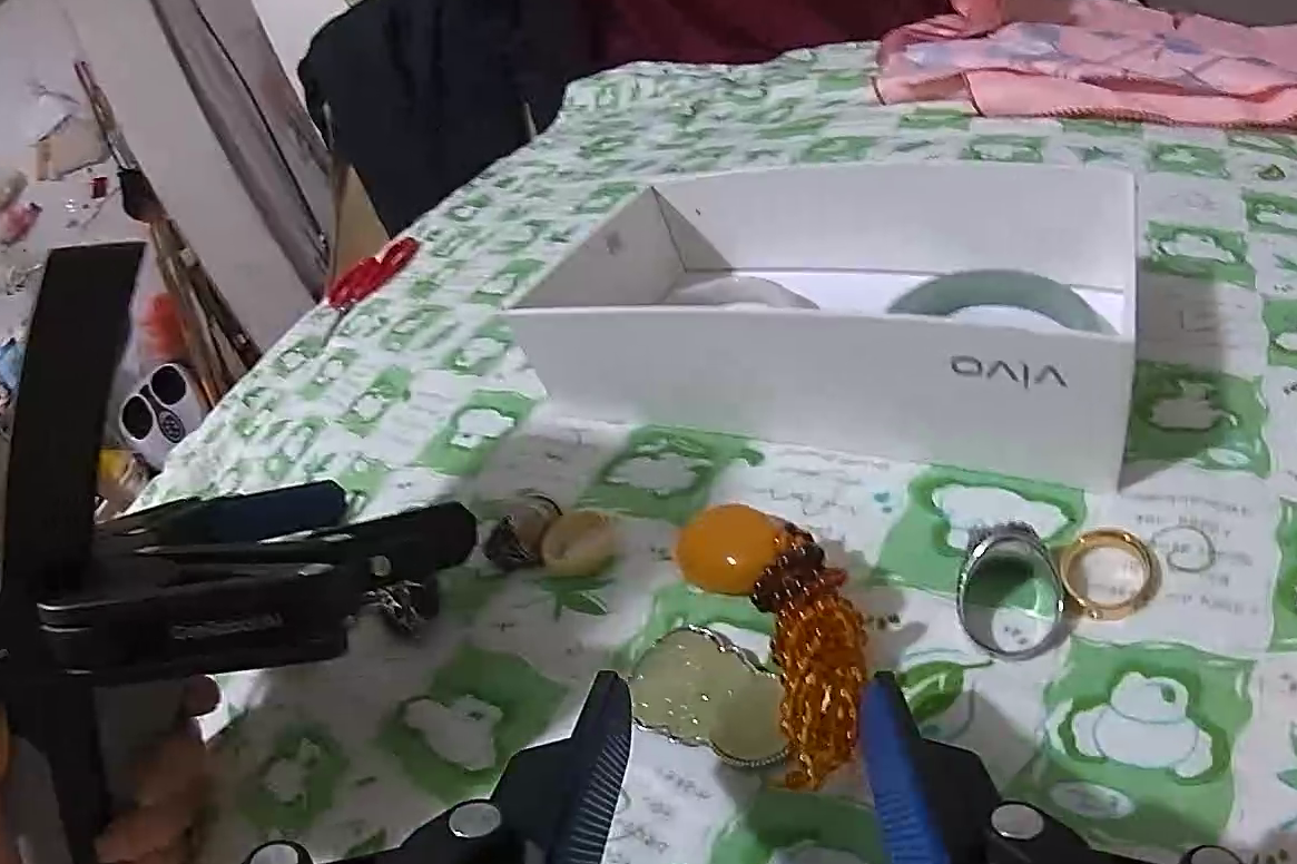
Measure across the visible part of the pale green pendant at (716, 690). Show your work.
Physical size ≈ 2.4 cm
Edges: (693, 746), (736, 646)
Apparent size = √((736 - 693)² + (746 - 646)²) = 109 px
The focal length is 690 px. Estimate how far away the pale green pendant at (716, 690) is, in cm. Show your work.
Depth = focal length × physical size / apparent size = 690 × 2.4 / 109 = 15.2 cm
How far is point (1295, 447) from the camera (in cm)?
13.6
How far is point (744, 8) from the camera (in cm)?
52.9
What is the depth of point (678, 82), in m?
0.555
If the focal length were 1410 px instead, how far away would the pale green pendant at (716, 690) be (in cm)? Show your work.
Depth = focal length × physical size / apparent size = 1410 × 2.4 / 109 = 31.0 cm
